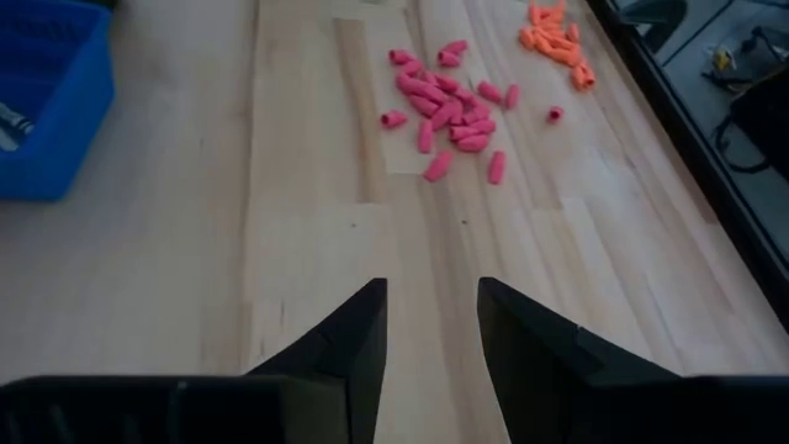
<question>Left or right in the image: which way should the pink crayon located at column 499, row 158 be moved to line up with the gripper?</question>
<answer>Left.</answer>
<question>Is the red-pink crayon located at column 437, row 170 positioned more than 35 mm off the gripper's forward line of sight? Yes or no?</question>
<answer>No.</answer>
